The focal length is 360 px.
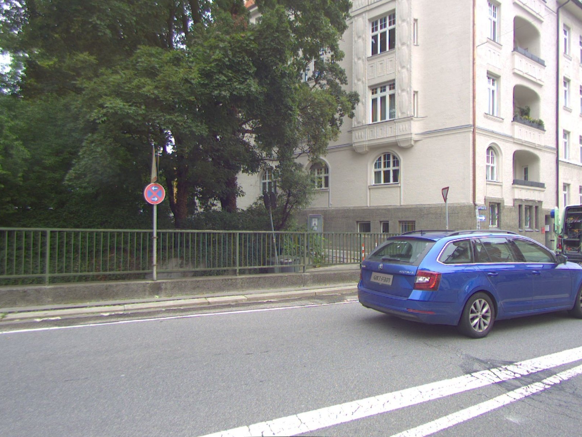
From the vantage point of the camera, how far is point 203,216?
1463cm

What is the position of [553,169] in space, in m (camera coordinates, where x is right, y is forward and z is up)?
(17.74, 24.14, 3.15)

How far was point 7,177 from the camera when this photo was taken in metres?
10.5

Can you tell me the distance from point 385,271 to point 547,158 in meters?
25.1

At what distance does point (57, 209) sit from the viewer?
12.4 m

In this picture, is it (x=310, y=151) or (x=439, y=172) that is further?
(x=439, y=172)

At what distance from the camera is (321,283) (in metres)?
8.97

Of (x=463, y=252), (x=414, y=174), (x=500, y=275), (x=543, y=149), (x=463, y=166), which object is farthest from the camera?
(x=543, y=149)

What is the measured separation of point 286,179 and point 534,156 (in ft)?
59.7

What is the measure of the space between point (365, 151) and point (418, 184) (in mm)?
4005

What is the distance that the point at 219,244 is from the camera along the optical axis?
47.5 feet

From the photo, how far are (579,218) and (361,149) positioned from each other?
11.4m

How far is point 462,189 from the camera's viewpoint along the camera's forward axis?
1887cm

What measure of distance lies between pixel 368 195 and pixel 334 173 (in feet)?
9.62

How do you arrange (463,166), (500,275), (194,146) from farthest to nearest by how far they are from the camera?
1. (463,166)
2. (194,146)
3. (500,275)

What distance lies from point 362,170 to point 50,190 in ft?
53.9

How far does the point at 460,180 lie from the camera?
62.1 ft

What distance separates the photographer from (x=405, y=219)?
20.9 m

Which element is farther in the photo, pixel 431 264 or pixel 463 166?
pixel 463 166

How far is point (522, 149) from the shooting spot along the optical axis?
22.3m

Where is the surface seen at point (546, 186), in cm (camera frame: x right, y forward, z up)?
(1699, 2374, 203)

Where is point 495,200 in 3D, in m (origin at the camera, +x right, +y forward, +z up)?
(11.59, 20.31, 0.96)
